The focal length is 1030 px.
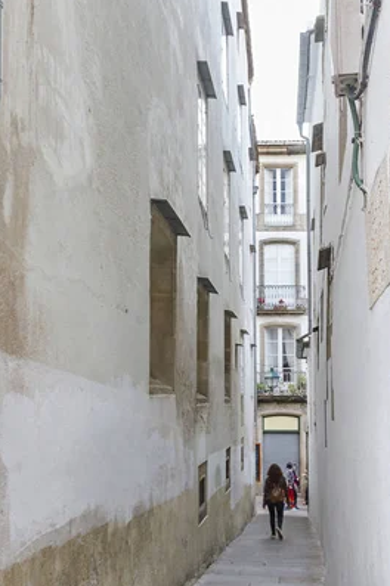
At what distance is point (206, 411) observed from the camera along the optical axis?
12675 mm

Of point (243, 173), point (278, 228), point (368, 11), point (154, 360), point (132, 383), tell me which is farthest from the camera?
point (278, 228)

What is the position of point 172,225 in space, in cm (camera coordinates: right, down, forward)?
(-21, -64, 962)

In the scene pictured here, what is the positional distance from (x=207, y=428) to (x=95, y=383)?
6725 mm

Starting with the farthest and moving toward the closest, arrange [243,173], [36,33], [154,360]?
[243,173], [154,360], [36,33]

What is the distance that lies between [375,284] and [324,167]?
388 inches

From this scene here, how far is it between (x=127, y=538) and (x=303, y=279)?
33663mm

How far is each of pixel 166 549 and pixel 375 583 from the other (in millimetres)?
4689

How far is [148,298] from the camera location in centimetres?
824

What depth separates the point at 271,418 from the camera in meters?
38.5

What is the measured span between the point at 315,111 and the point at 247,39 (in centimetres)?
634

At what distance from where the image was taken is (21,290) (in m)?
4.78

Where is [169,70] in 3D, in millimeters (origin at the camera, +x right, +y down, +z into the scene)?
(-244, -2104, 9624)

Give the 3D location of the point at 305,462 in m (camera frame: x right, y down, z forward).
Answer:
(4.01, 6.19, 37.84)

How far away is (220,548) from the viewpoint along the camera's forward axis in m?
14.5

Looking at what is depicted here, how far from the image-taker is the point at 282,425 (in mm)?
38320

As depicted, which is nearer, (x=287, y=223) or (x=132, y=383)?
(x=132, y=383)

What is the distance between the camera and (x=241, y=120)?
73.1ft

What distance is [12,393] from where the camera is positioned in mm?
4584

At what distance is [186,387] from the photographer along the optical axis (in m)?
10.5

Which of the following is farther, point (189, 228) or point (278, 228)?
point (278, 228)

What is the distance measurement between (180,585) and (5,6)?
6.53m

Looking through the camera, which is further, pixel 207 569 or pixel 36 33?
pixel 207 569
